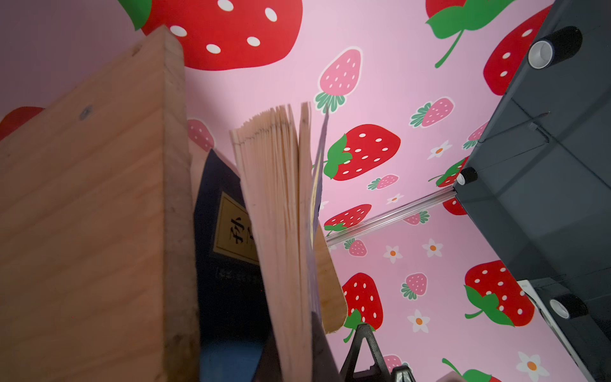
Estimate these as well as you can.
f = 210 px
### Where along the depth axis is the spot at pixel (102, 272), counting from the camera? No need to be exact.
8 centimetres

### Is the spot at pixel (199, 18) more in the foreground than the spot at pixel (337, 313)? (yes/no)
Yes

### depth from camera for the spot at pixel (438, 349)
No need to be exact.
65 centimetres

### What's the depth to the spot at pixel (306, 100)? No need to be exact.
34 centimetres

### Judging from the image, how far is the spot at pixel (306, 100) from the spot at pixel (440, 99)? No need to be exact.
28 centimetres

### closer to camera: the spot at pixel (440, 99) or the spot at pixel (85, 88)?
The spot at pixel (85, 88)

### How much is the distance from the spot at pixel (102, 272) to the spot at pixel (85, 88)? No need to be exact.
13 centimetres

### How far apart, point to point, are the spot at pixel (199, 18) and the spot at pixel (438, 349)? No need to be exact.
91 centimetres

